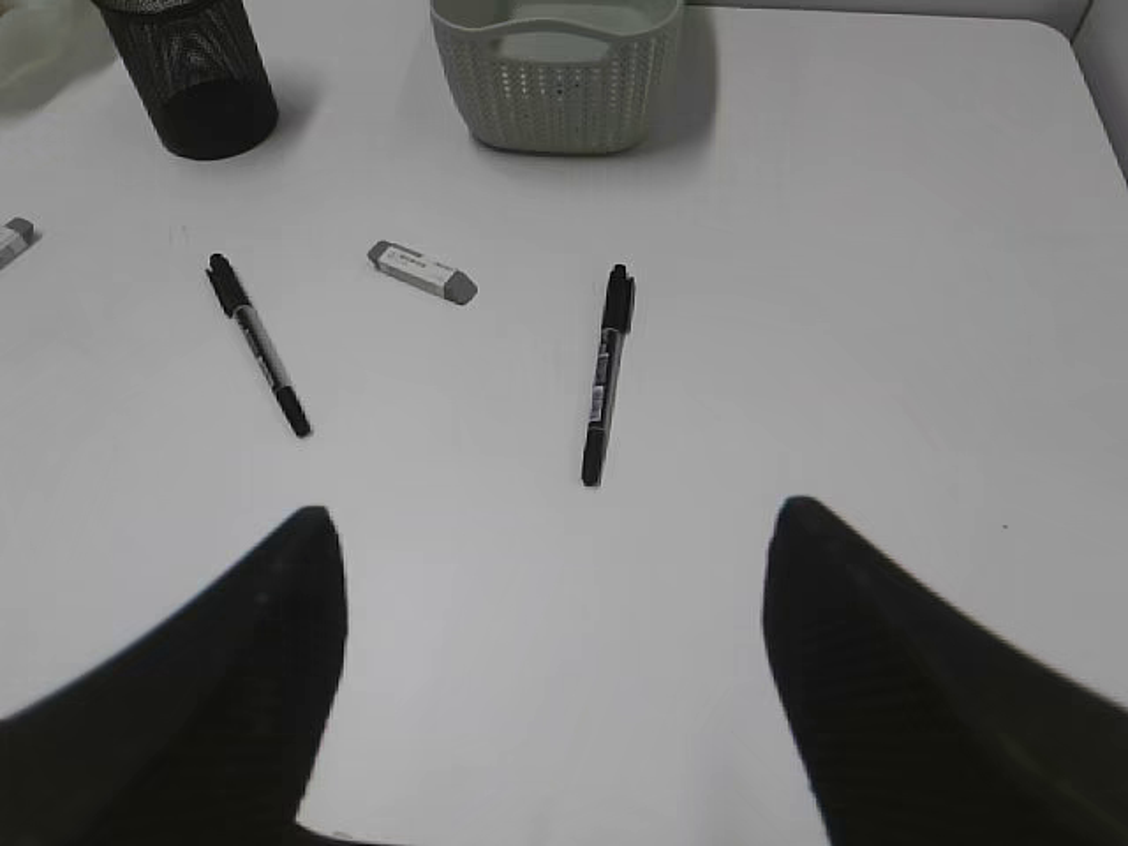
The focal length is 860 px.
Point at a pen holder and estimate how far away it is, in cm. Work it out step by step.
Location: (189, 51)
Endpoints: (137, 91), (253, 35)
Size in the image = sqrt((253 - 137)^2 + (91 - 35)^2) = 129 px
Actual size ≈ 7.6 cm
Depth = focal length * actual size / size in the image = 860 * 7.6 / 129 = 50.7 cm
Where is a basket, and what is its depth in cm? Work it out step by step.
Location: (550, 78)
Endpoints: (448, 77), (668, 77)
Size in the image = 668 - 448 = 220 px
Actual size ≈ 12.9 cm
Depth = focal length * actual size / size in the image = 860 * 12.9 / 220 = 50.4 cm
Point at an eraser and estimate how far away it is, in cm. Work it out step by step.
Location: (393, 259)
Endpoints: (372, 250), (475, 295)
Size in the image = sqrt((475 - 372)^2 + (295 - 250)^2) = 112 px
Actual size ≈ 6.5 cm
Depth = focal length * actual size / size in the image = 860 * 6.5 / 112 = 49.9 cm
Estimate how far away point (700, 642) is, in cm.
35.5
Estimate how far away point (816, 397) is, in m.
0.43
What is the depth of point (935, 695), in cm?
7.5
